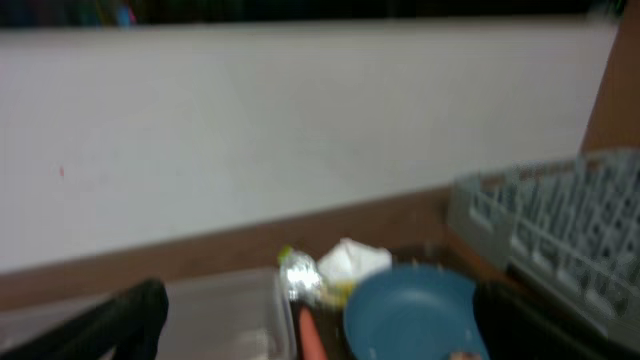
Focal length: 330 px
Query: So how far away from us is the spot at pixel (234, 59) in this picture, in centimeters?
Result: 55.0 cm
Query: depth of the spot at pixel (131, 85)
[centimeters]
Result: 51.4 cm
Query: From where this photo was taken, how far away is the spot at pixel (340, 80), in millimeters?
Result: 626 mm
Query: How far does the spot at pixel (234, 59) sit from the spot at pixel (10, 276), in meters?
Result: 0.535 m
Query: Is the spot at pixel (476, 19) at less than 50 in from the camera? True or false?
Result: true
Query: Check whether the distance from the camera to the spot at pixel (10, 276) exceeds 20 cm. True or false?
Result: true
